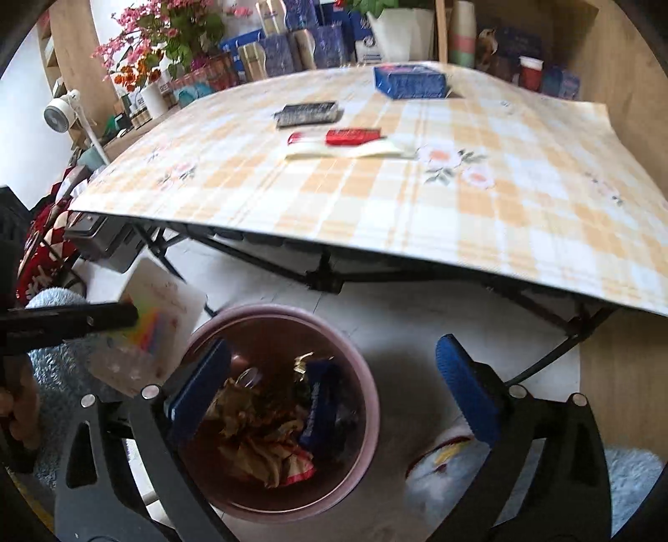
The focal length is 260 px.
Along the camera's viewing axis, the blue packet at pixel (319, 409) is 297 millimeters out.
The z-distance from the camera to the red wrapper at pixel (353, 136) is 200 millimeters.
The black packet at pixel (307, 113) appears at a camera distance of 240 millimeters.
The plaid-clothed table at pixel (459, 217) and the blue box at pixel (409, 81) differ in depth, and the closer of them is the plaid-clothed table.
